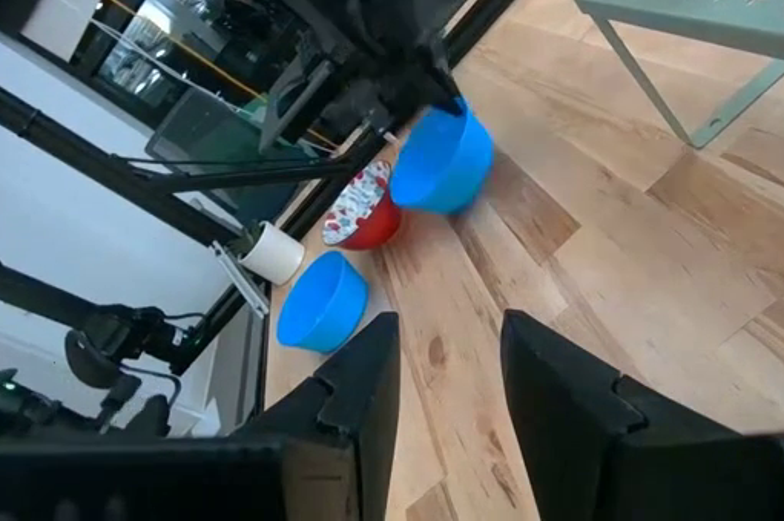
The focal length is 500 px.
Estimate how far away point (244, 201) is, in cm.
158.5
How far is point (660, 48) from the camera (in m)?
0.412
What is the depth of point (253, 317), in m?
0.798
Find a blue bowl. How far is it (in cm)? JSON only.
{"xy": [445, 161], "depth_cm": 50.1}
